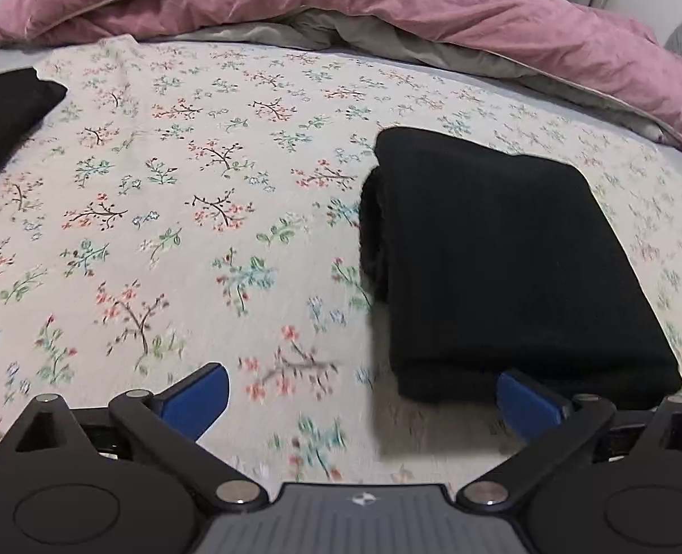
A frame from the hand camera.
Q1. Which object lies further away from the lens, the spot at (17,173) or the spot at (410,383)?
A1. spot at (17,173)

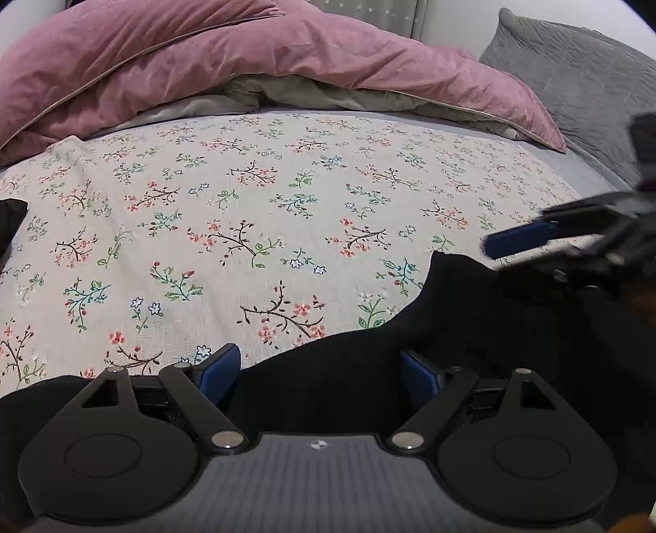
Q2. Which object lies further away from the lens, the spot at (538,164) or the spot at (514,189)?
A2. spot at (538,164)

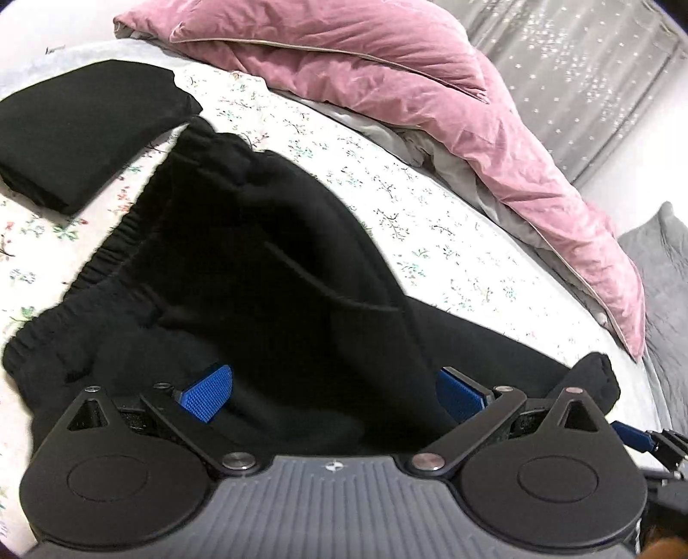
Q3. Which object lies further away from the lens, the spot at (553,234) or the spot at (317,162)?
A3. spot at (553,234)

